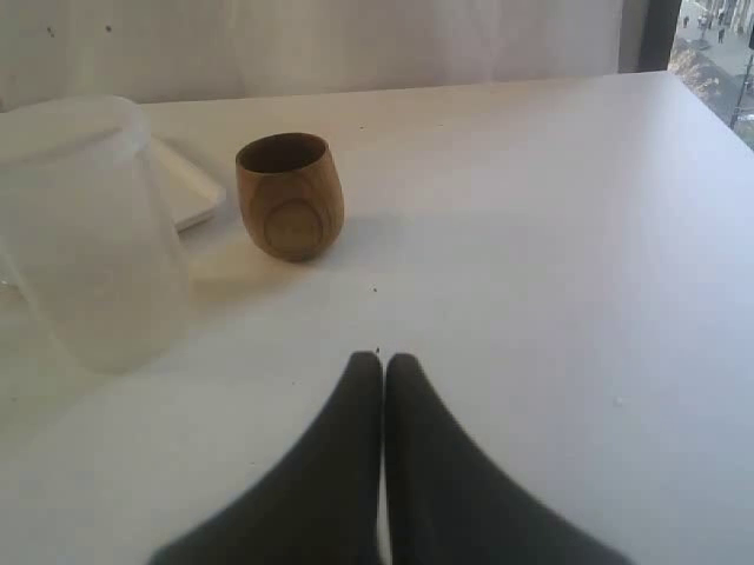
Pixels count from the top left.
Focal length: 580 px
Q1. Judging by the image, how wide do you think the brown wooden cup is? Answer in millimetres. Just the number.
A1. 79

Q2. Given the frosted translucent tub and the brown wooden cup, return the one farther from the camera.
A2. brown wooden cup

